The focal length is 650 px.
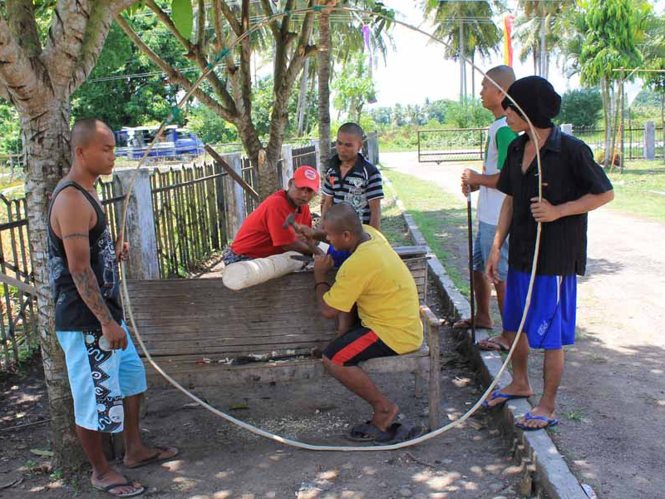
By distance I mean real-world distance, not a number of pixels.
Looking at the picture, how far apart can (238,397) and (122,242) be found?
169 cm

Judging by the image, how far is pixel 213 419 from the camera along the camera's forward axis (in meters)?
4.58

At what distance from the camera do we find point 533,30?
4887 centimetres

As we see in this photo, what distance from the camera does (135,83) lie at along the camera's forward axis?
138 feet

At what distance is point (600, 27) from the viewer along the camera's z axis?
22.1 meters

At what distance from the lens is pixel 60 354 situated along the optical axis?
384 centimetres

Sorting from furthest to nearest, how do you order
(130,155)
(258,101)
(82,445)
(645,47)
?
(258,101) → (130,155) → (645,47) → (82,445)

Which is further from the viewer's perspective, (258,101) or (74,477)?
(258,101)

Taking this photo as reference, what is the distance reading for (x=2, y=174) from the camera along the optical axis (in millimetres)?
25290

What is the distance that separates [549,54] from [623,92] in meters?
36.9

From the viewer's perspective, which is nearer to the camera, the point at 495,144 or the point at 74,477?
the point at 74,477

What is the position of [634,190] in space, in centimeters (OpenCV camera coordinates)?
(751, -146, 1636)

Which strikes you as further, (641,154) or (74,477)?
(641,154)

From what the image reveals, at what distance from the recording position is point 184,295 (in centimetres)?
432

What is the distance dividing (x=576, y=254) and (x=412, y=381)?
1906mm

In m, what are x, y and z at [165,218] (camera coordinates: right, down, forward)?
(-2.10, -0.39, 8.17)

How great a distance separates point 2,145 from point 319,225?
37291 mm

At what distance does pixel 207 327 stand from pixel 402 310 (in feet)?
4.36

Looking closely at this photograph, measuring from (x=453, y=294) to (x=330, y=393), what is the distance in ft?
7.82

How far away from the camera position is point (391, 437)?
4052 millimetres

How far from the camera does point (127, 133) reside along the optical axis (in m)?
38.7

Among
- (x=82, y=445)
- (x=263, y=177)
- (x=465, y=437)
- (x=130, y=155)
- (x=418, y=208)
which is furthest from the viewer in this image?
(x=130, y=155)

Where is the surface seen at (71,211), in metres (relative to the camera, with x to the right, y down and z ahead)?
(-1.29, -0.19, 3.20)
